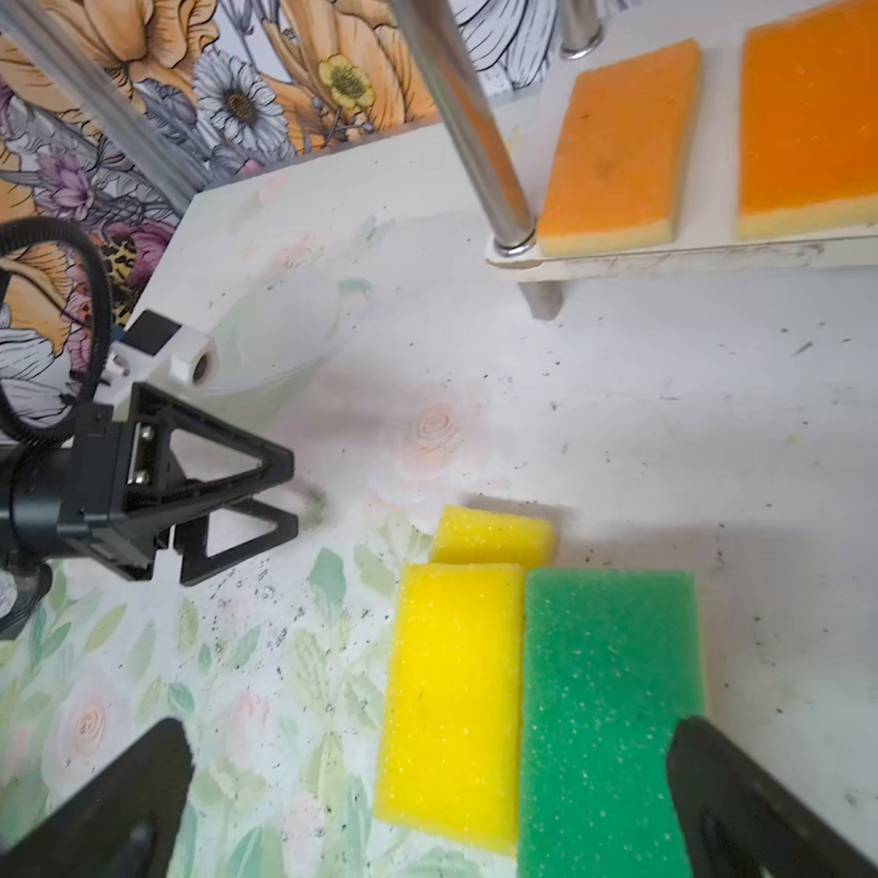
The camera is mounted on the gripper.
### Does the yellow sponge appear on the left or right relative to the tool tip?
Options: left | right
right

